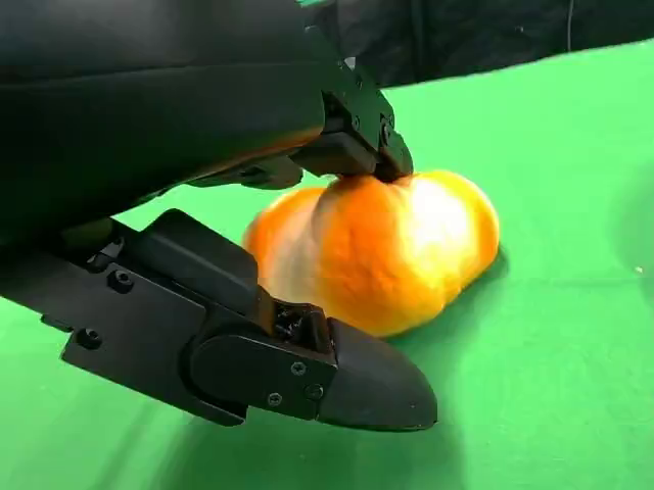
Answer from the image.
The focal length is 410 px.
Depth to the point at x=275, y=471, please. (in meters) 0.121 meters.
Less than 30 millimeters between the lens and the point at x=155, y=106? No.
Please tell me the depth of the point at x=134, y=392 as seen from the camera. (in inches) 6.5 inches.
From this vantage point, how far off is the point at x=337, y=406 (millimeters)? 87 millimeters.
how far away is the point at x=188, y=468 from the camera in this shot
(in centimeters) 13.0 centimeters.
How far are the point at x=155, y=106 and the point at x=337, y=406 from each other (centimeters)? 6.8 centimeters.
